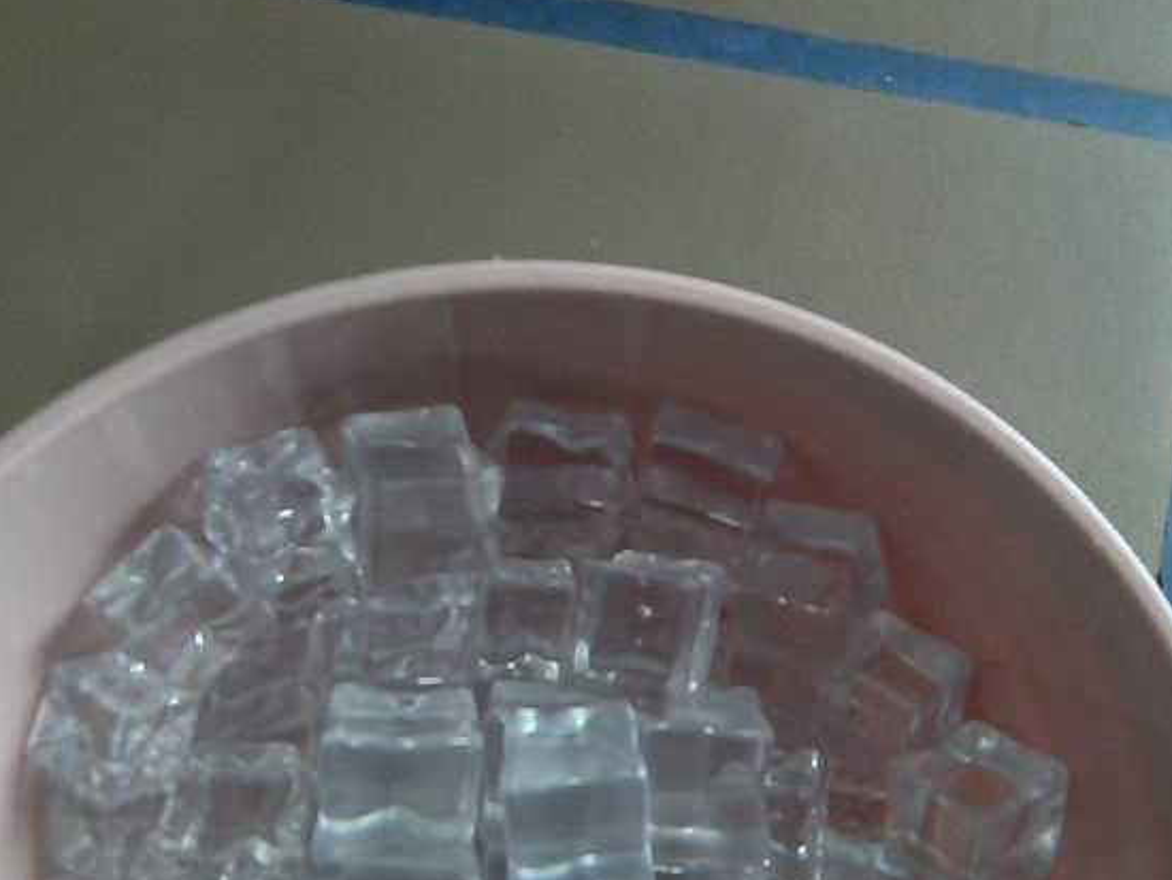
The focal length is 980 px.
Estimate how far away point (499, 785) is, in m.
0.158
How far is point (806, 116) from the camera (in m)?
0.222
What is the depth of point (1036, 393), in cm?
23.1
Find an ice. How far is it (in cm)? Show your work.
Position in the image: (979, 800)
Edge pixels: (918, 877), (1026, 748)
Size in pixels = √((1026 - 918)² + (877 - 748)²) = 168 px
True size ≈ 3.0 cm
Distance from the camera = focal length · true size / size in pixels = 980 · 3.0 / 168 = 17.5 cm
